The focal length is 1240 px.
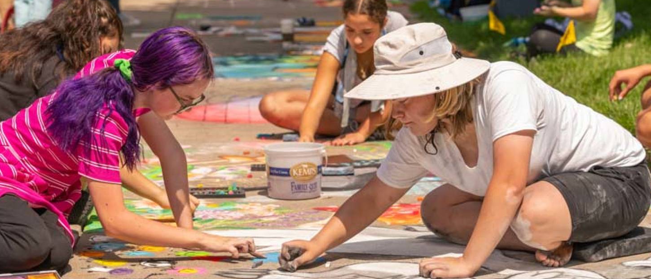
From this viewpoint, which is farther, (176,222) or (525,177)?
(176,222)

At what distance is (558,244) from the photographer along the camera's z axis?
3.96 meters

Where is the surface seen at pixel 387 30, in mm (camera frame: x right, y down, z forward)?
(303, -535, 6083)

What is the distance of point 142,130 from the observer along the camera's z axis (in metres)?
4.28

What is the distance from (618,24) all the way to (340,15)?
13.0 ft

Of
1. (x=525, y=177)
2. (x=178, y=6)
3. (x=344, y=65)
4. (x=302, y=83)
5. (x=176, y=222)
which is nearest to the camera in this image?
(x=525, y=177)

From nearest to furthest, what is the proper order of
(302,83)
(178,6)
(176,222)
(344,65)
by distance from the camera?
(176,222) < (344,65) < (302,83) < (178,6)

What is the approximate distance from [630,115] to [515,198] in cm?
294

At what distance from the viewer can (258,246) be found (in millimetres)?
4365

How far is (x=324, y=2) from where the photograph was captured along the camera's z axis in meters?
14.6

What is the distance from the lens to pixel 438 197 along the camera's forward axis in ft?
14.3

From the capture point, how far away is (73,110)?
12.5 ft

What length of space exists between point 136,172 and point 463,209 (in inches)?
47.1

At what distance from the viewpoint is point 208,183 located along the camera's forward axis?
5599 millimetres

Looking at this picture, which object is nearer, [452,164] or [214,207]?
[452,164]

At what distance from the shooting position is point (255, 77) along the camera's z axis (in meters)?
8.78

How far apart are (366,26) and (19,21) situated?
3555mm

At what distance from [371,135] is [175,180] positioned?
2513 mm

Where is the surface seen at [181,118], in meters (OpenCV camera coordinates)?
(-0.85, -0.12, 7.25)

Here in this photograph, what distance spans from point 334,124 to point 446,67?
3.10 m

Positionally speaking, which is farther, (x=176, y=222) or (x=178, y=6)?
(x=178, y=6)

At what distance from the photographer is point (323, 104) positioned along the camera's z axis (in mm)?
6230

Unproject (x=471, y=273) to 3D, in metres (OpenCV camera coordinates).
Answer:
(0.44, 0.40, 3.73)
